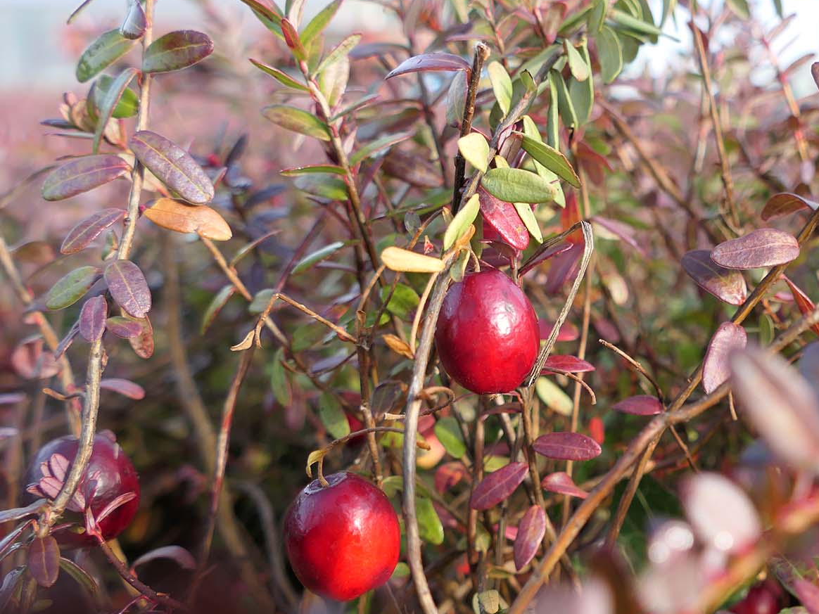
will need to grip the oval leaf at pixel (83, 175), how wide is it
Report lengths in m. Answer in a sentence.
I'd estimate 0.005 m.
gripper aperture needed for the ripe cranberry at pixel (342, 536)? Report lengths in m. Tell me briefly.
The ripe cranberry at pixel (342, 536): about 0.016 m.
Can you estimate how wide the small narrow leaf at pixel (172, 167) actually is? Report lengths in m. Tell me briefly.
About 0.006 m, judging by the image.
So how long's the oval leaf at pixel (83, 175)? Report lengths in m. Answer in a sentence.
I'd put the oval leaf at pixel (83, 175) at 0.013 m.
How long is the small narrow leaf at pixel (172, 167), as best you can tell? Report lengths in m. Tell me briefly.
Roughly 0.015 m at its longest.
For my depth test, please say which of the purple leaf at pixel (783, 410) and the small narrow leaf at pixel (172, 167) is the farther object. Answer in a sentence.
I think the small narrow leaf.
